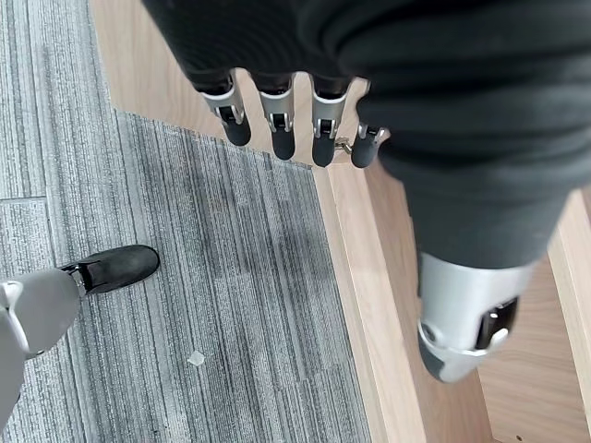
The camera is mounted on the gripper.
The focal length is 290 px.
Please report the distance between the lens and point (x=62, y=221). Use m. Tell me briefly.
From where the picture was taken, point (x=62, y=221) is about 0.480 m away.

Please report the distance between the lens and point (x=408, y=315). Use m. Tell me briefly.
From where the picture was taken, point (x=408, y=315) is about 0.709 m away.

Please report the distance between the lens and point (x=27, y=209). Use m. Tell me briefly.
From where the picture was taken, point (x=27, y=209) is about 0.462 m away.

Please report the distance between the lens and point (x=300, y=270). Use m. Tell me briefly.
From where the picture was taken, point (x=300, y=270) is about 0.671 m away.

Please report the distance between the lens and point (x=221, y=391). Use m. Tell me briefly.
From where the picture was taken, point (x=221, y=391) is about 0.552 m away.

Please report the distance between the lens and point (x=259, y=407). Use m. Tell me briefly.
From where the picture was taken, point (x=259, y=407) is about 0.583 m away.

